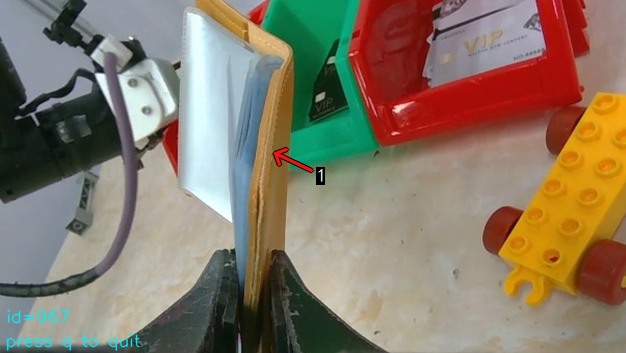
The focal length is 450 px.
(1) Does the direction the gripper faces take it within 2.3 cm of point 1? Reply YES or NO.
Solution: NO
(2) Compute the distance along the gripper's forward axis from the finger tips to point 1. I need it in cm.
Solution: approximately 0.9 cm
